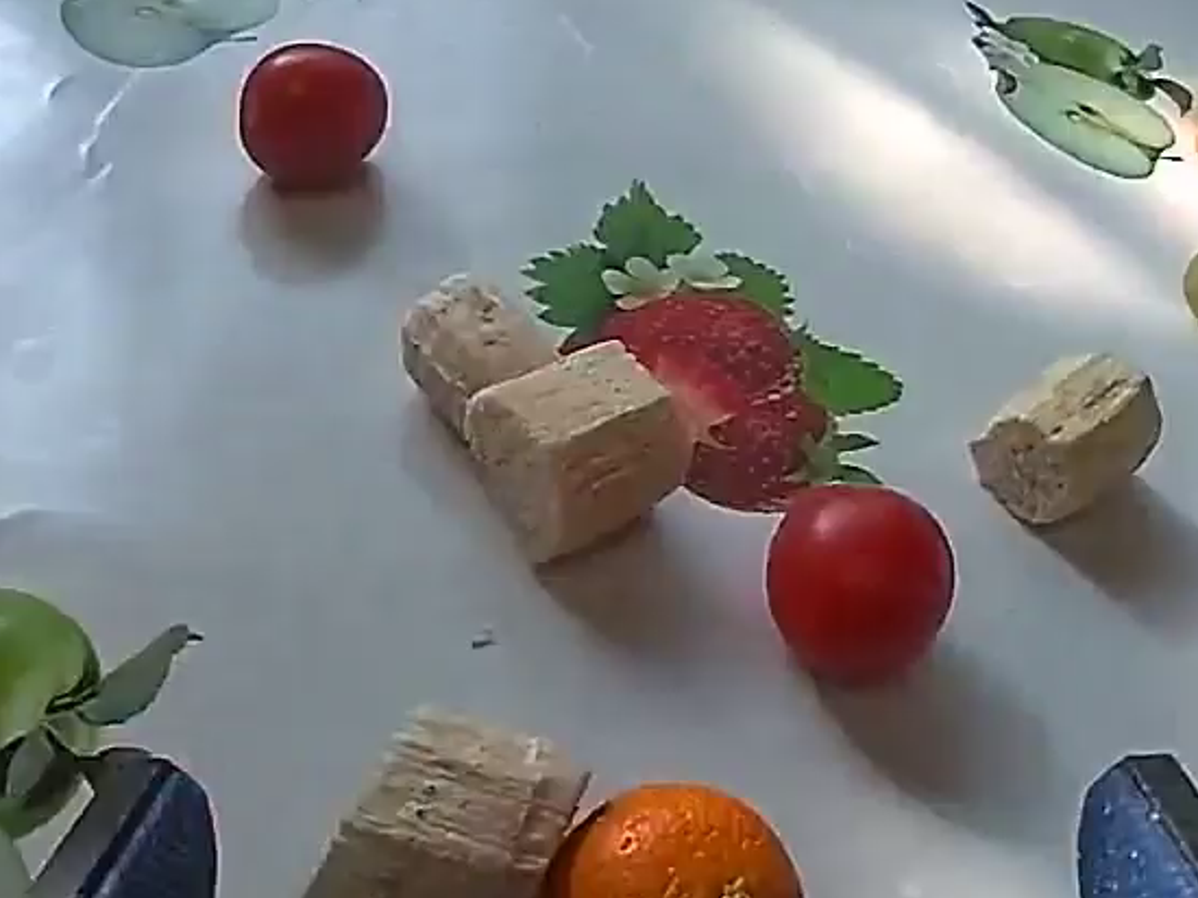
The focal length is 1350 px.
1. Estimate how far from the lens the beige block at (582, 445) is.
approximately 8.7 in
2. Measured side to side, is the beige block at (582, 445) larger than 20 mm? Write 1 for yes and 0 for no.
1
